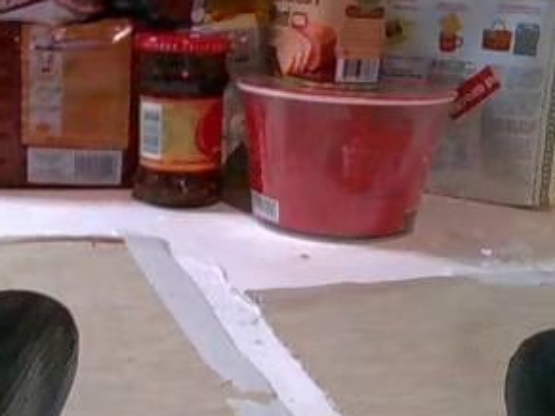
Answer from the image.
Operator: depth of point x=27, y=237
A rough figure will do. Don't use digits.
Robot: four hundred twenty millimetres
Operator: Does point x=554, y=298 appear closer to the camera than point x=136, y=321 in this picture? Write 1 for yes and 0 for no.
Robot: 0
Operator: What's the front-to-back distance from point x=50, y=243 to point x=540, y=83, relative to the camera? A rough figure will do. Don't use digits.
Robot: one hundred nine millimetres
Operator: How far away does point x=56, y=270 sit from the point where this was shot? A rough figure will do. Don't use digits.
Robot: three hundred eighty millimetres
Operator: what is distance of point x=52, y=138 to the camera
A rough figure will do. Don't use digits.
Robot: five hundred twenty-eight millimetres
